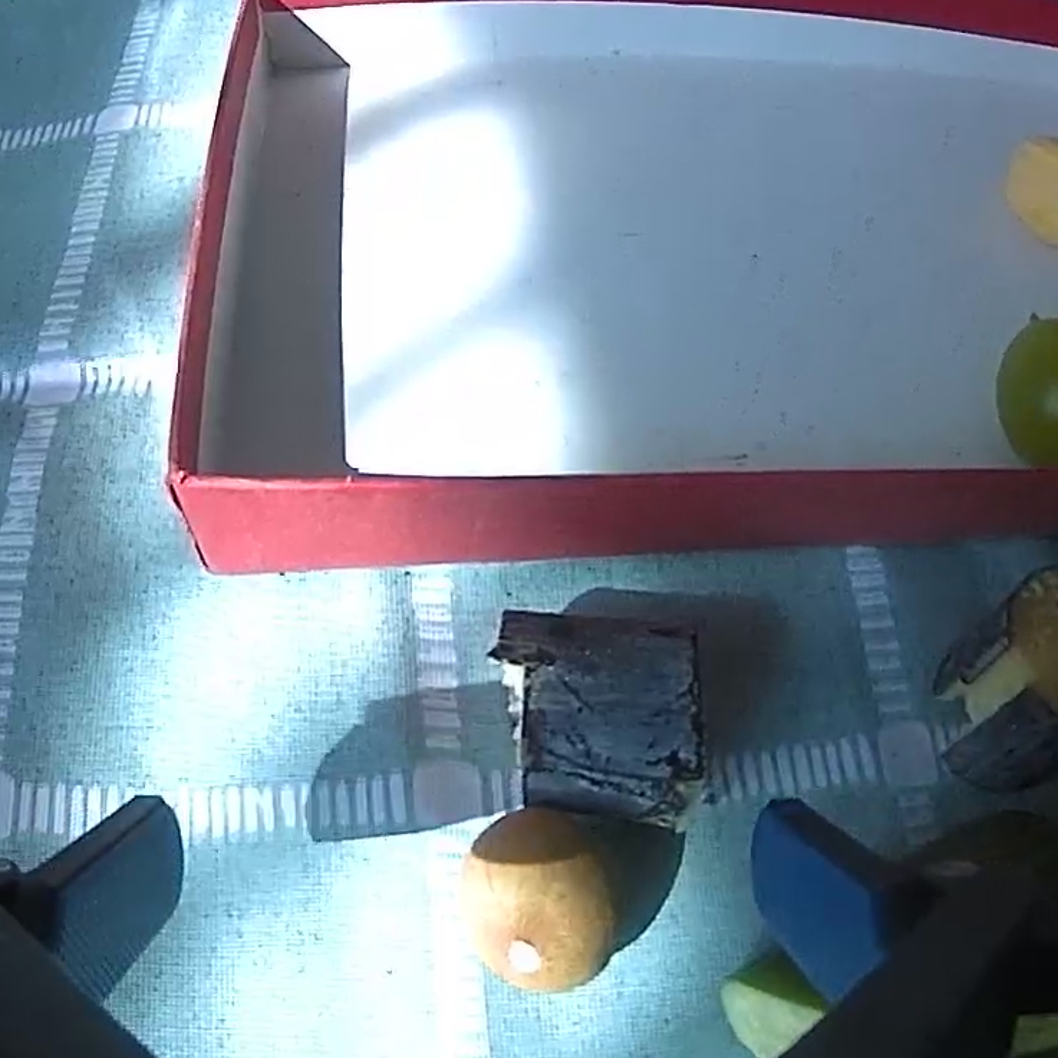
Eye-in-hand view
Against the red box at (649, 137), is the brown round fruit at (539, 900) farther from or nearer to the camera? Choose farther or closer.
(1) farther
(2) closer
Answer: 2
Choose down or up: on screen, which way is the red box at (649, 137) from the brown round fruit at (539, 900)?
(1) up
(2) down
Answer: 1
In terms of width, is the brown round fruit at (539, 900) smaller than 1 cm?
(1) Yes
(2) No
Answer: 2
